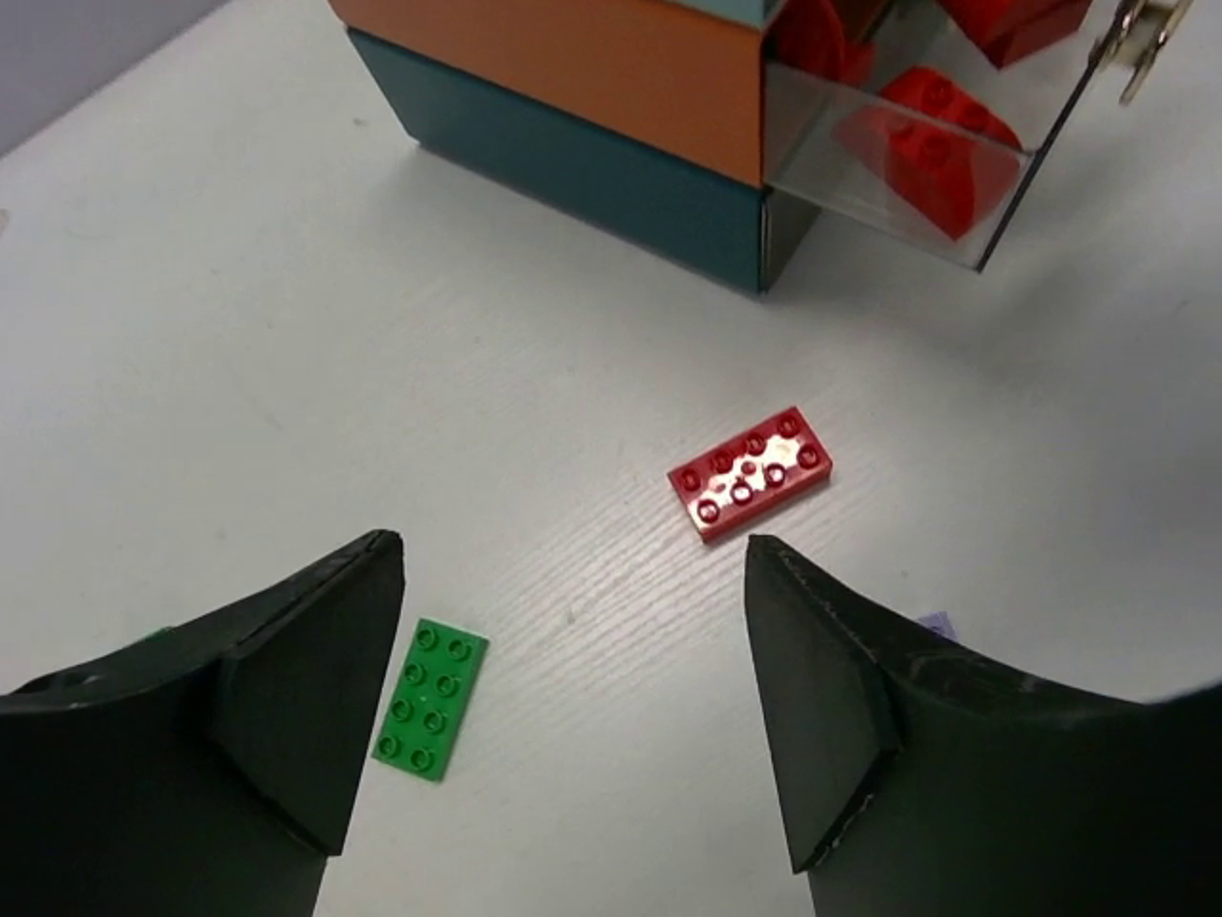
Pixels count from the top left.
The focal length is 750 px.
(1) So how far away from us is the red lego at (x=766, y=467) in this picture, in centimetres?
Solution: 31.8 cm.
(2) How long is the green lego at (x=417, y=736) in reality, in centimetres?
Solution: 6.4 cm.
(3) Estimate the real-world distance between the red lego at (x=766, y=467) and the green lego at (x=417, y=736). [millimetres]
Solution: 191 mm.
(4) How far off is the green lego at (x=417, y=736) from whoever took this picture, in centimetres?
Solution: 32.6 cm.
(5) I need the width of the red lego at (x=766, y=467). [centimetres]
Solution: 3.4 cm.
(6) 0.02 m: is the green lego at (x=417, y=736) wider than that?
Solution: Yes.
